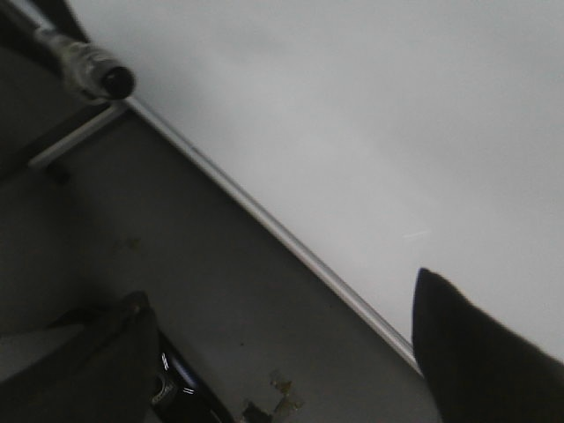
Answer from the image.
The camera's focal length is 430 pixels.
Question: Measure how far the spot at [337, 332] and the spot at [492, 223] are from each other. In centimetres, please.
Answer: 76.3 centimetres.

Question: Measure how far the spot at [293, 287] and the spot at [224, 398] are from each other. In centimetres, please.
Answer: 29.2 centimetres.

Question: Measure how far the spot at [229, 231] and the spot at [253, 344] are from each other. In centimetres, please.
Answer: 29.1 centimetres.

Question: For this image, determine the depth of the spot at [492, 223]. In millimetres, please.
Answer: 315 millimetres.

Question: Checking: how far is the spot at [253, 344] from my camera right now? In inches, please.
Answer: 40.0 inches.

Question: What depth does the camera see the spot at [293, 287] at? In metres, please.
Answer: 1.070 metres.

